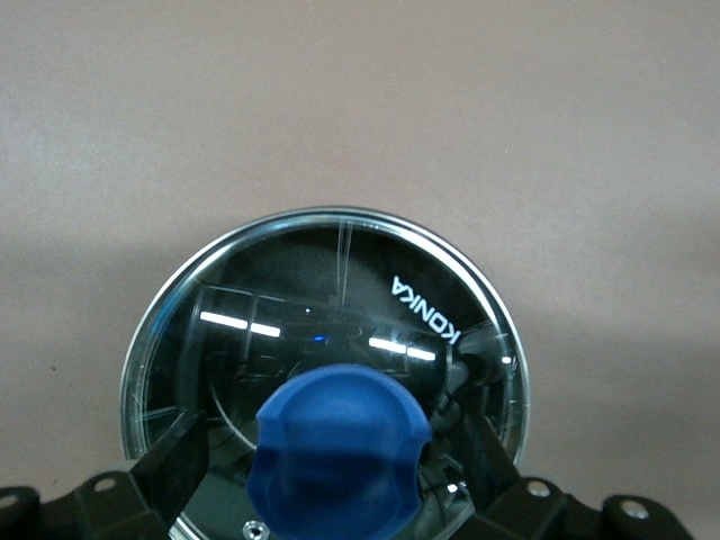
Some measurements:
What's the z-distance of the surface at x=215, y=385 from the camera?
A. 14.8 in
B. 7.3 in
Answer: B
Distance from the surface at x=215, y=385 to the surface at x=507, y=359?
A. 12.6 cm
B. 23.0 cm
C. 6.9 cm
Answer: A
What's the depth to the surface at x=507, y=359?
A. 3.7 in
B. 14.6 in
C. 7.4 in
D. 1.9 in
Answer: C
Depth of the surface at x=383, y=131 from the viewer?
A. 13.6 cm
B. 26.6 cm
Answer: B
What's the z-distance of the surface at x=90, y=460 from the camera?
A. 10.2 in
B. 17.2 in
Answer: A
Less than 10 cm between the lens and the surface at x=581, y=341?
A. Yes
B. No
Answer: B
